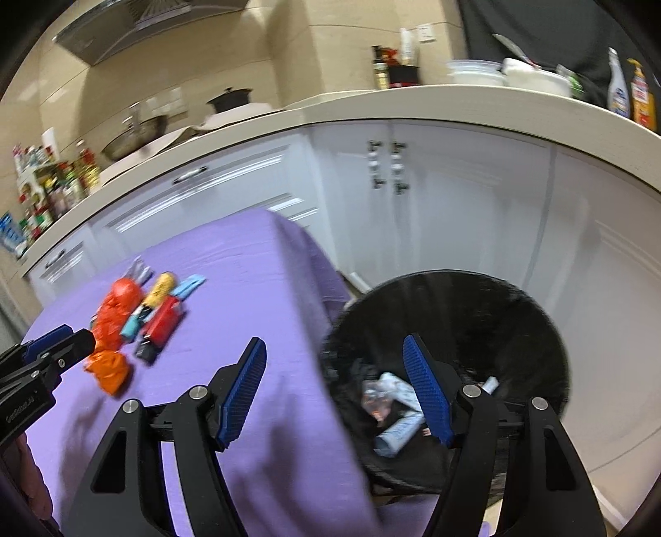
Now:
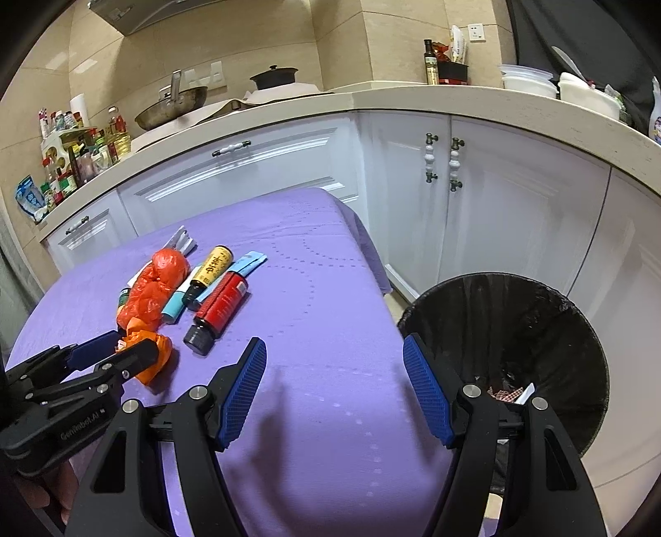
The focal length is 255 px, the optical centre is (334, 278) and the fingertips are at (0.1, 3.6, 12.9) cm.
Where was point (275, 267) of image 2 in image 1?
[211, 287]
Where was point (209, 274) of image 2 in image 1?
[157, 298]
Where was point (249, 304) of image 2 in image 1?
[188, 320]
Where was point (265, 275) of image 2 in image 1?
[202, 295]
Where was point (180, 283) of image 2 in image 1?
[135, 308]
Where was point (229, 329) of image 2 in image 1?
[170, 343]
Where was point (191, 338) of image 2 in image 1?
[140, 352]
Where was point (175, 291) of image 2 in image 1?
[131, 314]
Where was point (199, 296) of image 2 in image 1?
[147, 317]
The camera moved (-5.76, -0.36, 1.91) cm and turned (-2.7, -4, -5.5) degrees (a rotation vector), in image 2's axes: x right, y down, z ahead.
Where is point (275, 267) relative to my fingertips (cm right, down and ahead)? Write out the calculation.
Same point in image 1: (211, 287)
Lens distortion: too large to triangulate
Depth by eye ≈ 23.8 cm
Right of the camera ≈ -5.7 cm
Down from the camera ≈ -1.1 cm
From the fingertips = (right, down, depth) - fingertips = (-5.7, -1.1, 23.8) - (0.1, 3.6, 12.9) = (-5.8, -4.7, 10.9) cm
Between the fingers? no
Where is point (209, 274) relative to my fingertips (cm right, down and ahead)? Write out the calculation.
Same point in image 1: (157, 298)
Lens distortion: too large to triangulate
Depth by eye ≈ 21.4 cm
Right of the camera ≈ -11.5 cm
Down from the camera ≈ -0.3 cm
From the fingertips = (right, down, depth) - fingertips = (-11.5, -0.3, 21.4) - (0.1, 3.6, 12.9) = (-11.6, -3.9, 8.5) cm
Between the fingers? no
